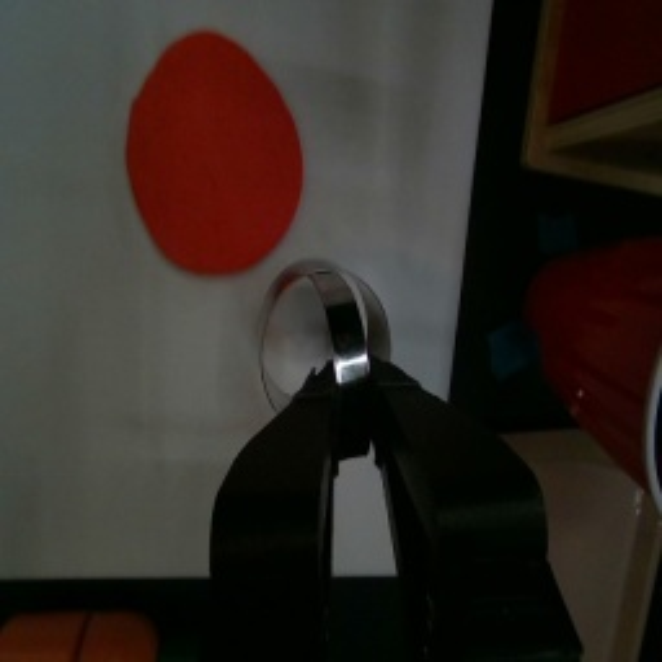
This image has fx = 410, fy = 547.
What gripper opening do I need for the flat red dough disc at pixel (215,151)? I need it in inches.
3.6 inches.

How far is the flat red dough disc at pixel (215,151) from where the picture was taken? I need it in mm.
220 millimetres.

